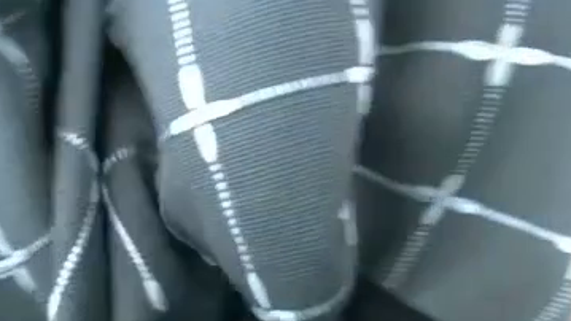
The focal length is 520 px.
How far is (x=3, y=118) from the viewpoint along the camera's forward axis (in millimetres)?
94

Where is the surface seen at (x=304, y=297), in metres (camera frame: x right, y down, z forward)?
(0.003, 0.020, 0.076)

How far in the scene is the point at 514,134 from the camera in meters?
0.102

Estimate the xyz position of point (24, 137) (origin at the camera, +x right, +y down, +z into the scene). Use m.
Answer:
(-0.051, -0.005, 0.096)

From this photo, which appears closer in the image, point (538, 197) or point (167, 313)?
point (167, 313)

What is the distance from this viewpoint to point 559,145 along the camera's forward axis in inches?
4.09

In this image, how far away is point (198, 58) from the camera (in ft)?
0.261

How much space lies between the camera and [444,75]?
3.99 inches

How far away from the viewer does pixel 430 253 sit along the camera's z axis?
9.9 cm

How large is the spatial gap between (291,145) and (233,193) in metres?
0.011

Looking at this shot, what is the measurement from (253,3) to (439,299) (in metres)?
0.063

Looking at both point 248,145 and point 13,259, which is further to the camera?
point 13,259

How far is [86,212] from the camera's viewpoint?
0.092 metres

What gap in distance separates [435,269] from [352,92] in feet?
0.135

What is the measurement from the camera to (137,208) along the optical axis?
0.092 m

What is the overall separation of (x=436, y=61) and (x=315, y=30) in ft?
0.110

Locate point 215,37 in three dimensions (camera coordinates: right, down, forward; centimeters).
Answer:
(-1.1, -1.9, 7.9)

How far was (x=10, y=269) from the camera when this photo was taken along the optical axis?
0.317 feet

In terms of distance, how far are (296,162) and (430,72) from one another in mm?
40

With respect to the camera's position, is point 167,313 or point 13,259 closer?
point 167,313
